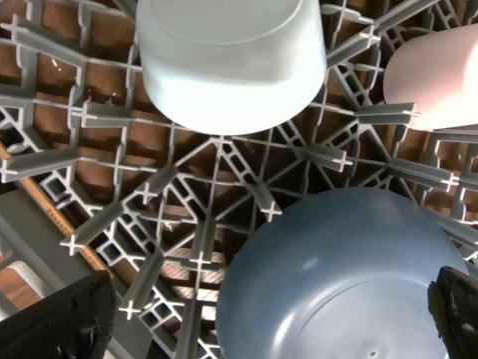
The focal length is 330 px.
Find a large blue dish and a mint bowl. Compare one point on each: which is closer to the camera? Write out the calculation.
Large blue dish: at (351, 280), depth ≈ 19.3 cm
Mint bowl: at (231, 50), depth ≈ 15.7 cm
Depths: 15.7 < 19.3
Closer to the camera: mint bowl
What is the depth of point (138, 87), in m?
0.25
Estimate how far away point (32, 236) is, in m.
0.23
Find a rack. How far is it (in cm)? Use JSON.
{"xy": [201, 200], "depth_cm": 27.0}
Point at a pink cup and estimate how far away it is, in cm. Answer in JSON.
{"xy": [470, 69], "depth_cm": 18.5}
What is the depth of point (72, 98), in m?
0.24
